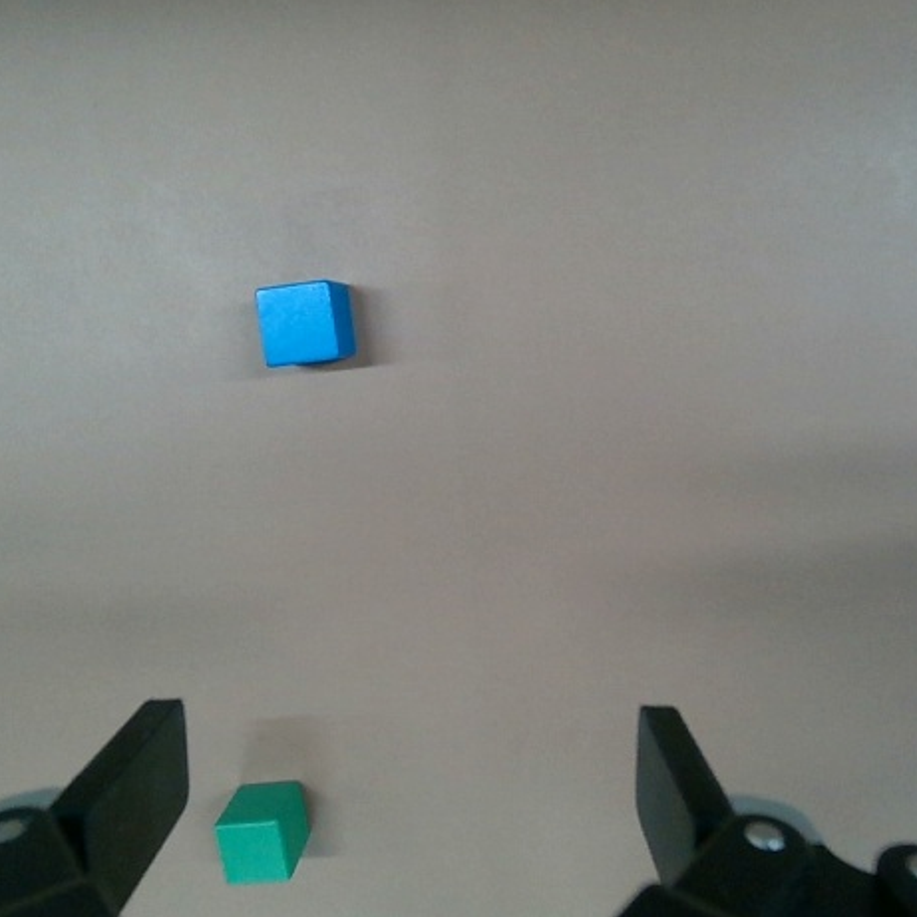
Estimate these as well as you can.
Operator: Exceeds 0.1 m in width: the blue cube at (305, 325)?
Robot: no
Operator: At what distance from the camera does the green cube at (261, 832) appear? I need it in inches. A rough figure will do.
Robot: ~21 in
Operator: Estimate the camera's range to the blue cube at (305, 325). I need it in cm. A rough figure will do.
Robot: ~47 cm
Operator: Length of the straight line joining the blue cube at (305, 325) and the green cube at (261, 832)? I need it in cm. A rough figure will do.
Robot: ~35 cm
